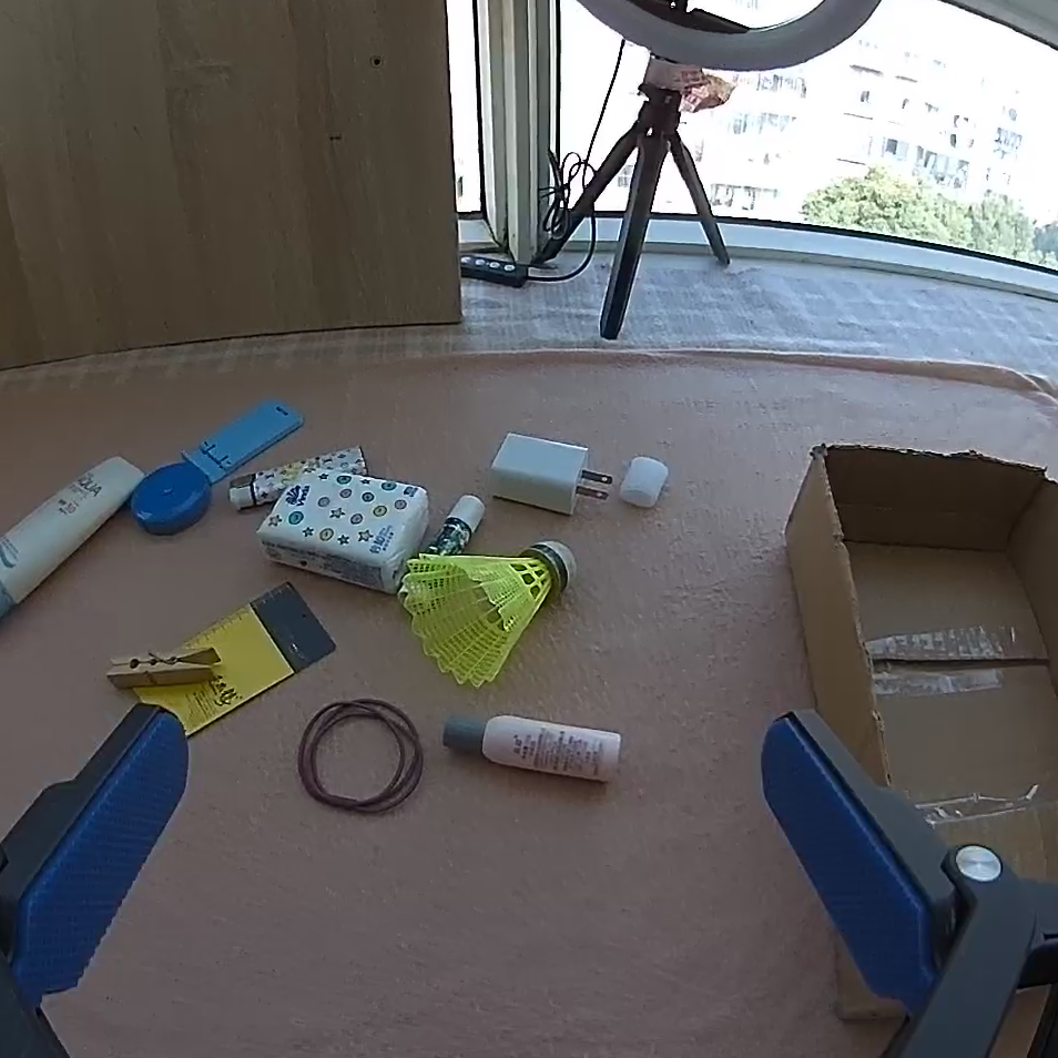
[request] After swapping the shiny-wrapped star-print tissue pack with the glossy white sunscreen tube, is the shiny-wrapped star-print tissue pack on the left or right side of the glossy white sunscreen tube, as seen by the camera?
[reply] Left
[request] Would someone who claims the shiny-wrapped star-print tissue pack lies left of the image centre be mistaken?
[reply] No
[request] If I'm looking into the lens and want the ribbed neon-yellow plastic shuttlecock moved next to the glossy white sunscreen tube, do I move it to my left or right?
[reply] Right
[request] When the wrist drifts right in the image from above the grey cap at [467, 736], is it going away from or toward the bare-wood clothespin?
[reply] Away from
